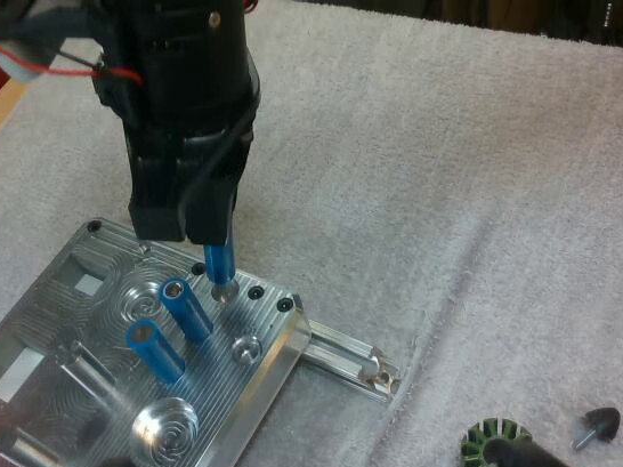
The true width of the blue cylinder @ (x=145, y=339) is 1.7 centimeters.
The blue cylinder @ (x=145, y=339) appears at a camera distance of 38.0 centimeters.
